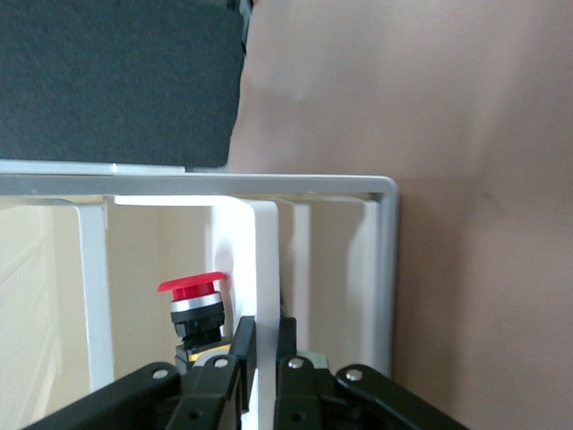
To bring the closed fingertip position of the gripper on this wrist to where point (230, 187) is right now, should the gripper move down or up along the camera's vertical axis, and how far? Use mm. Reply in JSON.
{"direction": "up", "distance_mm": 81}

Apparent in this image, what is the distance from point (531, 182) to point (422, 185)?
3.09 inches

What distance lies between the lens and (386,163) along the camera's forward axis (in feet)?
0.98

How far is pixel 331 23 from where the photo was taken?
1.207 ft

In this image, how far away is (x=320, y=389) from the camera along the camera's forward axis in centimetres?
11.1

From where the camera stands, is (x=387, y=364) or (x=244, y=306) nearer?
(x=244, y=306)

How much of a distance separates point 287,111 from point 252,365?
375mm

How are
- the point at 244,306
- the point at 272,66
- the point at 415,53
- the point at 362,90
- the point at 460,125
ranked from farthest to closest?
1. the point at 272,66
2. the point at 362,90
3. the point at 415,53
4. the point at 460,125
5. the point at 244,306

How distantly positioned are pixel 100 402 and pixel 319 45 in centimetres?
39.3

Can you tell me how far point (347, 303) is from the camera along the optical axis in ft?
0.98

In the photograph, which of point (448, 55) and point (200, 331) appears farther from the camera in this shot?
point (448, 55)

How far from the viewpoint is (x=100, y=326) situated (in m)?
0.19

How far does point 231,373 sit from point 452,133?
0.21 m

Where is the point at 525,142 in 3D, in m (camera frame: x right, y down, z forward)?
(0.136, -0.044, 0.198)

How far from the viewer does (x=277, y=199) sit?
0.24m

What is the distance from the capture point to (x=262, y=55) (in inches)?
20.88

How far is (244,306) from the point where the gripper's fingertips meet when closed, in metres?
0.02

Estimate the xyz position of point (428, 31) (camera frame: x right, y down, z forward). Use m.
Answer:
(0.104, -0.140, 0.257)

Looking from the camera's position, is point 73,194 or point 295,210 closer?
point 73,194

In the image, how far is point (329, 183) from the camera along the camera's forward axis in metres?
0.25

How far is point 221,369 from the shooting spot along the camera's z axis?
0.378 feet

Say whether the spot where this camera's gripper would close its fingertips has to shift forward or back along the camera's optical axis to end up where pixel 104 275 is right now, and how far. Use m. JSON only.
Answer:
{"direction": "forward", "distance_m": 0.026}

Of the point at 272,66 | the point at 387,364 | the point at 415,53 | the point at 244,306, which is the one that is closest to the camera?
the point at 244,306

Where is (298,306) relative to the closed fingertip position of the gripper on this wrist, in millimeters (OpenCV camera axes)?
(17, 2, 90)

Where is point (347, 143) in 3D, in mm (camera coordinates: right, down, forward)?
(58, -75, 346)

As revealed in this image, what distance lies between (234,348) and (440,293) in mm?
179

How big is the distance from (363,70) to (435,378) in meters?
0.27
